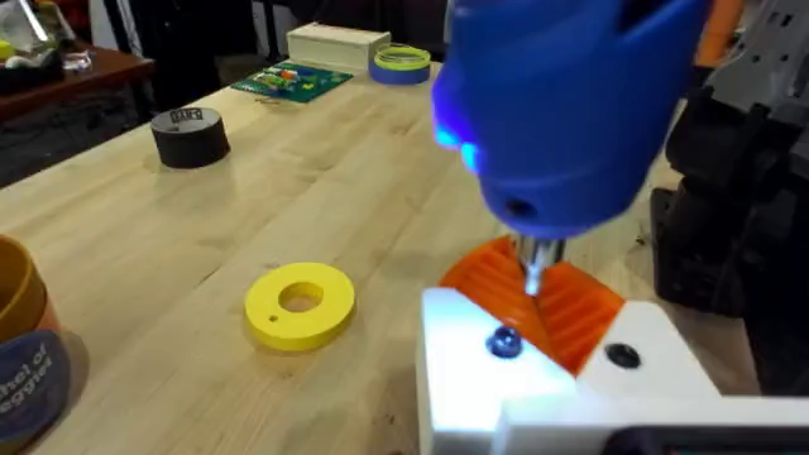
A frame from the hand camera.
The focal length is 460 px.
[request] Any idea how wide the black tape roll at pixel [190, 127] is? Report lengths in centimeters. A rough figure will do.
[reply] 8 cm.
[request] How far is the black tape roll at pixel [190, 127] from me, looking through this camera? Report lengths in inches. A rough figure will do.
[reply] 23 in.
